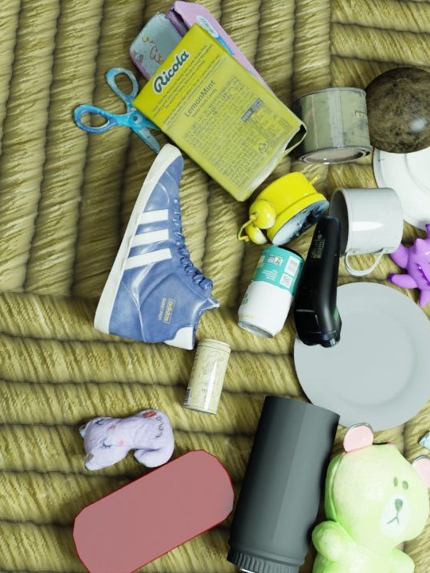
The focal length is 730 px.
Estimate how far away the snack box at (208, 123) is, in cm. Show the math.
Opposite edges: (159, 63), (274, 169)
True span across the view ≈ 18.1 cm
Span in pixels = sqrt((274 - 159)^2 + (169 - 63)^2) = 156 px
Distance from the camera = focal length * true span / span in pixels = 730 * 18.1 / 156 = 84.7 cm
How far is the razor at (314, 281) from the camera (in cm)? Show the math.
Opposite edges: (324, 217), (324, 347)
True span across the view ≈ 15.1 cm
Span in pixels = 347 - 217 = 130 px
Distance from the camera = focal length * true span / span in pixels = 730 * 15.1 / 130 = 84.8 cm
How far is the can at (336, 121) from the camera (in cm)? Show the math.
Opposite edges: (292, 111), (367, 111)
True span across the view ≈ 9.0 cm
Span in pixels = 367 - 292 = 75 px
Distance from the camera = focal length * true span / span in pixels = 730 * 9.0 / 75 = 87.6 cm
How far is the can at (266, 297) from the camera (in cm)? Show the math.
Opposite edges: (287, 248), (254, 334)
True span across the view ≈ 10.7 cm
Span in pixels = sqrt((287 - 254)^2 + (334 - 248)^2) = 92 px
Distance from the camera = focal length * true span / span in pixels = 730 * 10.7 / 92 = 84.9 cm
